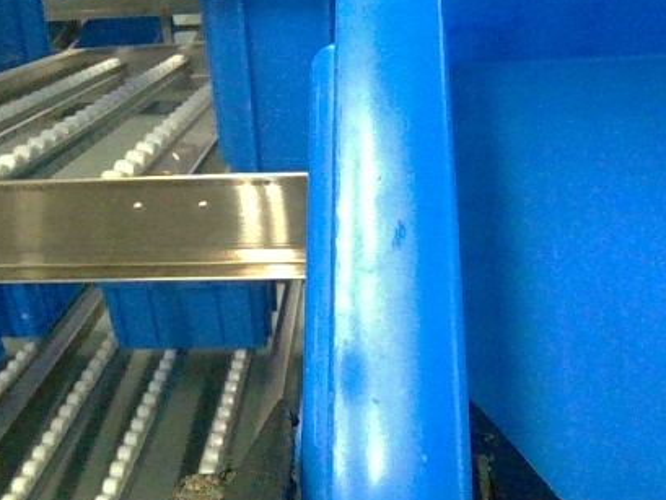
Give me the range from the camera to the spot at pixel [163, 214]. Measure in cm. 56.9
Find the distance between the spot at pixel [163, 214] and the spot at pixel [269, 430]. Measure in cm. 50.4
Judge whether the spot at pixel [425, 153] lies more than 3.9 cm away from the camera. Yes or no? yes
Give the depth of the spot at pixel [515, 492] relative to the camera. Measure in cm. 7.5
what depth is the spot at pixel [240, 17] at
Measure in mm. 530
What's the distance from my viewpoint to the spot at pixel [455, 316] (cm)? 7.8
